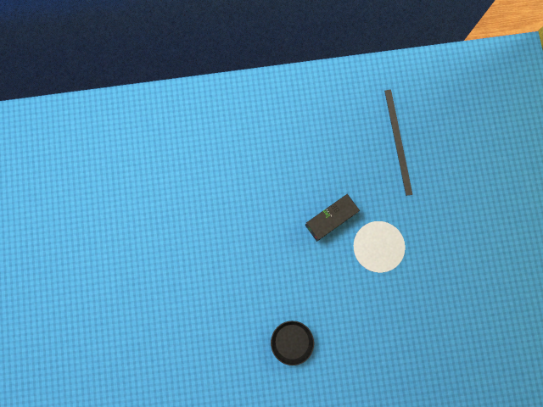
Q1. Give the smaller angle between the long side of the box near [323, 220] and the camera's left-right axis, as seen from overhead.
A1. 35 degrees.

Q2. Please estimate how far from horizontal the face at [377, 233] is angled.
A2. 0 degrees.

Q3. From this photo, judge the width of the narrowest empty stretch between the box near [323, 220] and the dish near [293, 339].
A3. 15.9 centimeters.

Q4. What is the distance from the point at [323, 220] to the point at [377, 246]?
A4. 12.7 centimeters.

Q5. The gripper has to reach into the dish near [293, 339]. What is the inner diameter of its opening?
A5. 7.9 centimeters.

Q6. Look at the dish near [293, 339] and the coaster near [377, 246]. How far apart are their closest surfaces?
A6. 16.2 centimeters.

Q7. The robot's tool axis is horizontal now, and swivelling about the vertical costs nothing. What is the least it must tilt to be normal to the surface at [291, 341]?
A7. 90 degrees.

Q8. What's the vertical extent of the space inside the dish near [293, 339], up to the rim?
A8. 1.9 centimeters.

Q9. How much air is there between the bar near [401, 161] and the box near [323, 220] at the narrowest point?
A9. 10.7 centimeters.

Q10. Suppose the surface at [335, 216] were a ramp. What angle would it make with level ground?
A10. 0 degrees.

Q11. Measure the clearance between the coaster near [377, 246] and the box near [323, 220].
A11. 2.8 centimeters.

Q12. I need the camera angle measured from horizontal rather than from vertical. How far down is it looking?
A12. 81 degrees.

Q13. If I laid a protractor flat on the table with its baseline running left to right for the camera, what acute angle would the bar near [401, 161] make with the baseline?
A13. 81 degrees.

